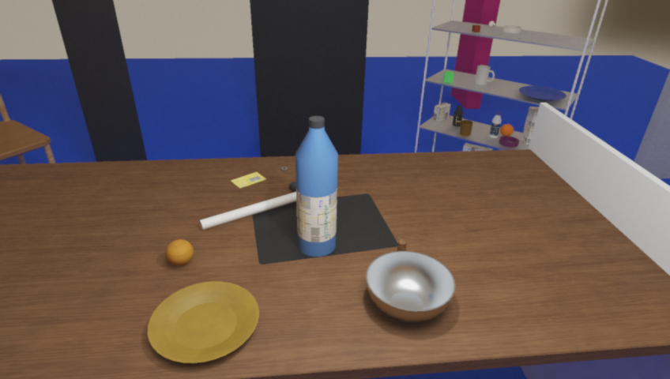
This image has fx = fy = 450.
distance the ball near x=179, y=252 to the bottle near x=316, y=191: 0.31 metres
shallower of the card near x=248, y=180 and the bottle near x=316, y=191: the bottle
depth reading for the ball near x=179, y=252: 0.94 metres
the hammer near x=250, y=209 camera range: 1.13 metres
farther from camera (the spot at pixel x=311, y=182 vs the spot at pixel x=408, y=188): the spot at pixel x=408, y=188
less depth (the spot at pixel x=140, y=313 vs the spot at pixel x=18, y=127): the spot at pixel x=140, y=313
